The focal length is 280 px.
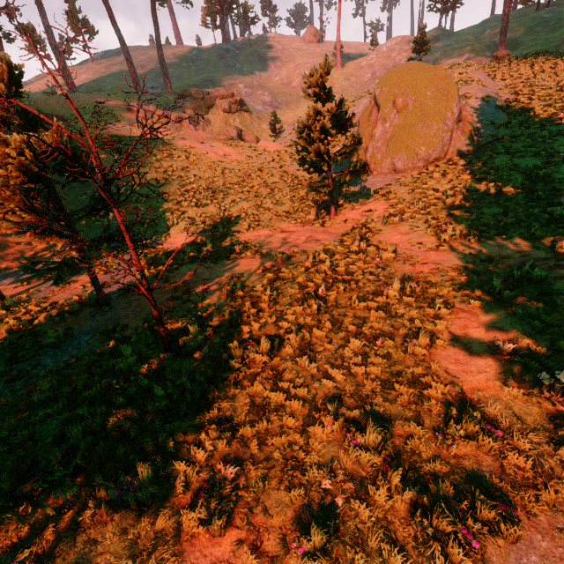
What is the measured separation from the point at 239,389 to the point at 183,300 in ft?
13.2

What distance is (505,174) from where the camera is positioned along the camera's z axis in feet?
37.3

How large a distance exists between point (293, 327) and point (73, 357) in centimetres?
502

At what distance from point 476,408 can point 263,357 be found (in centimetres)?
365

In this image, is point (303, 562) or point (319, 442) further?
point (319, 442)

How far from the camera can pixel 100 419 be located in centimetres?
486

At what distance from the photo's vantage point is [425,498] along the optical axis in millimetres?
3400

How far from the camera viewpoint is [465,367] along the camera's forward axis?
5164mm

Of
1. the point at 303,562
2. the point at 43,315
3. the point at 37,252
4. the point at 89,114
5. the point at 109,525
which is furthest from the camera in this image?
the point at 89,114

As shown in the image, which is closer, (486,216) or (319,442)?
(319,442)

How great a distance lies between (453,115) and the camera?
44.6ft

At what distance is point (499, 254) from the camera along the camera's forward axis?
25.8 ft

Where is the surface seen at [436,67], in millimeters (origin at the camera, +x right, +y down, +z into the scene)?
(7802, -10826, 14227)

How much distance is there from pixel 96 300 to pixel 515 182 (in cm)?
1543

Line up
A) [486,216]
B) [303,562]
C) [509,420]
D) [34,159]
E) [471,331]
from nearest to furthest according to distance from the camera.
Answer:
[303,562] < [509,420] < [471,331] < [34,159] < [486,216]

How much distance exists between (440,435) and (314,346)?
2.75m

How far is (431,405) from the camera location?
456 centimetres

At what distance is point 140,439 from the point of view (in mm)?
4684

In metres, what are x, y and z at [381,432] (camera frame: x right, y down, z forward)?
(1.37, 2.08, 3.90)

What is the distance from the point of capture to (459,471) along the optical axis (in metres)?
3.80

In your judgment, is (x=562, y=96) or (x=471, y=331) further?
(x=562, y=96)

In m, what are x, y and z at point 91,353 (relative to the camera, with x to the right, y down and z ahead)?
(-4.32, 1.63, 6.38)

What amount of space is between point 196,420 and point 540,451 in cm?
515
